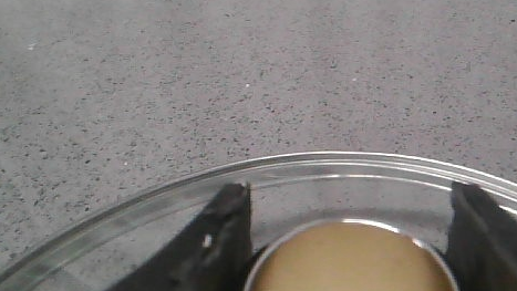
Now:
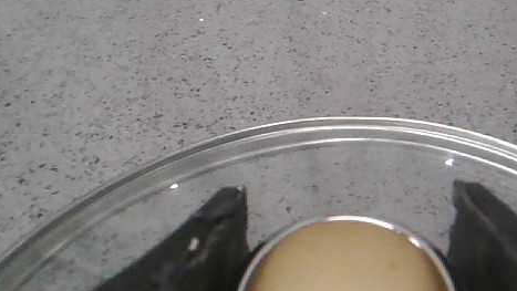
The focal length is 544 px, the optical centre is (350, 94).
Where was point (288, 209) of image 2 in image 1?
hidden
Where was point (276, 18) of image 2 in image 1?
[312, 84]
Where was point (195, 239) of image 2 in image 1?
on the gripper
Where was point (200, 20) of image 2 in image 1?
[247, 85]
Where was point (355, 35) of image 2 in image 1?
[382, 101]
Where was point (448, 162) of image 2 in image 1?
hidden
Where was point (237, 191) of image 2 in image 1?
on the gripper
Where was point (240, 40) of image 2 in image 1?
[282, 104]
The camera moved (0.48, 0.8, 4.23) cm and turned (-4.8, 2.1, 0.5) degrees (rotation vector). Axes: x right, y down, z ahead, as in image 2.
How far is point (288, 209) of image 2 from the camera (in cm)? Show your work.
In image 1: hidden, so can't triangulate
Estimated depth ≈ 20.3 cm
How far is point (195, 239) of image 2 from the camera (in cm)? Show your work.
In image 1: it moves with the camera, so can't triangulate
Estimated depth ≈ 8.9 cm
